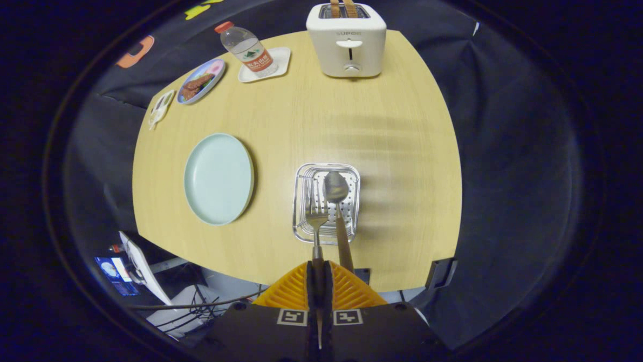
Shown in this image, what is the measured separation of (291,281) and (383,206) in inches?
9.12

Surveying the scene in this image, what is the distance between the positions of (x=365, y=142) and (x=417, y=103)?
0.15 metres

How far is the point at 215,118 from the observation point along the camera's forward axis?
35.5 cm

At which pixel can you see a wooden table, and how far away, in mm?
(393,151), 287 mm

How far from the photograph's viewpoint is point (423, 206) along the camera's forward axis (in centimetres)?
27.3

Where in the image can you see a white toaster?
[347,39]

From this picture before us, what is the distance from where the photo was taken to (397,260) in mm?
277

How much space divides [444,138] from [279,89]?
0.37 meters

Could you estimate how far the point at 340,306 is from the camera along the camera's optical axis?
0.229 feet

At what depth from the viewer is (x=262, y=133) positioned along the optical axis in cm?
33.1

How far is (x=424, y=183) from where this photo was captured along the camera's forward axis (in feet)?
0.90

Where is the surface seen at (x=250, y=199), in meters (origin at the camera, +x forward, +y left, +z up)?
(0.329, 0.144, -0.043)

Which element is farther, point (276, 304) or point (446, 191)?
point (446, 191)

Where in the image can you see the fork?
[315,222]

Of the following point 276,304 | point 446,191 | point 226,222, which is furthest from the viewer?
point 226,222

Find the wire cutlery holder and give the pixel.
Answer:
(326, 202)

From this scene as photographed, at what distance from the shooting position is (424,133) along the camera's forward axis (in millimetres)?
276

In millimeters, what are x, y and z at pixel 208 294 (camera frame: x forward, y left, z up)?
(1197, 1296, -1462)

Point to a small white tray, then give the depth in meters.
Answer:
(281, 62), 0.328 meters

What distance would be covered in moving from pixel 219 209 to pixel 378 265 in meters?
0.35

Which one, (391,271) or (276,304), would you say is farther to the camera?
(391,271)

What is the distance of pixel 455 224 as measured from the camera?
0.846 feet

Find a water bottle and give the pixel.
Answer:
(246, 49)
